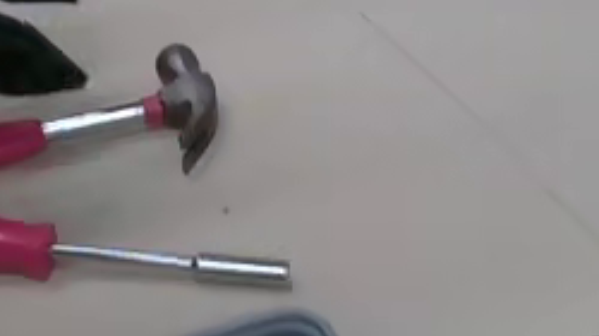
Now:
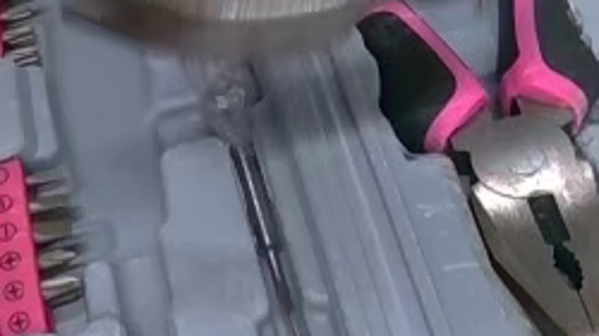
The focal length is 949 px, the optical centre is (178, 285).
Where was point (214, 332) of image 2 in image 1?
out of view
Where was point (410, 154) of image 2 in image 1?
out of view
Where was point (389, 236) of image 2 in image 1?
out of view
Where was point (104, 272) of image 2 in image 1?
out of view
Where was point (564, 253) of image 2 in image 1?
out of view
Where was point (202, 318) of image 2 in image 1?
out of view
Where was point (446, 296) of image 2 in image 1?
out of view
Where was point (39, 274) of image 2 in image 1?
out of view
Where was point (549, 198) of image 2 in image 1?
out of view
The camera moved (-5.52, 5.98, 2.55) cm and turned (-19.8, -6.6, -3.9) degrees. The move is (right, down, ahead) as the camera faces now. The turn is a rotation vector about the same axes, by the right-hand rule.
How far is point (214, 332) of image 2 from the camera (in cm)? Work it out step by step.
In image 1: out of view, so can't triangulate
Depth by eye: about 19.5 cm
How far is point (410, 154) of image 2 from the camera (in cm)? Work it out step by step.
In image 1: out of view, so can't triangulate
Depth by eye: about 21.1 cm
